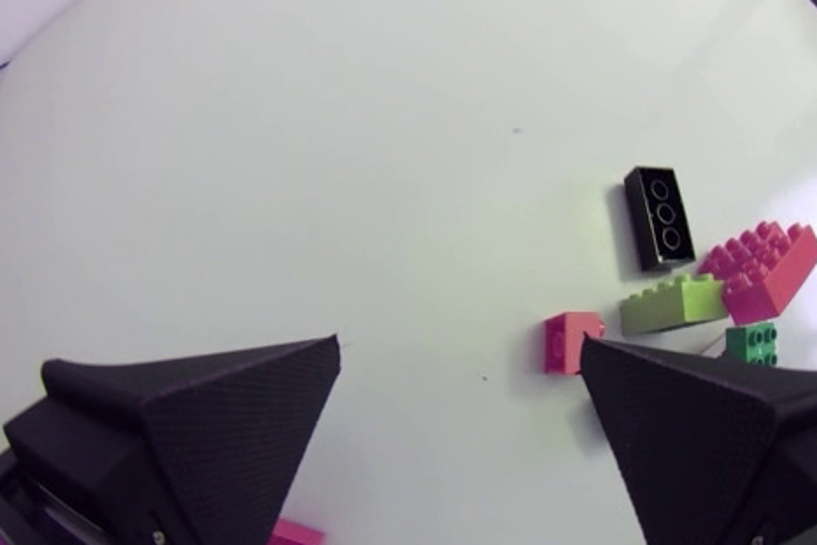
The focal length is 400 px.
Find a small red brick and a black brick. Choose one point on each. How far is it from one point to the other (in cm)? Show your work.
Small red brick: at (572, 339), depth ≈ 18.4 cm
Black brick: at (660, 216), depth ≈ 23.1 cm
Offset across the image ≈ 9.7 cm
Depth offset = 23.1 - 18.4 = 4.7 cm
Distance = sqrt(offset across the image^2 + depth offset^2) = sqrt(9.7^2 + 4.7^2) = 10.8 cm
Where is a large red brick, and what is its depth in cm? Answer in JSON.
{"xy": [763, 268], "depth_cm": 14.2}
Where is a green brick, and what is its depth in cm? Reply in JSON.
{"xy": [753, 339], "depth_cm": 17.9}
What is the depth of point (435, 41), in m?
0.271
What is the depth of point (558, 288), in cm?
22.4
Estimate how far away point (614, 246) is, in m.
0.236
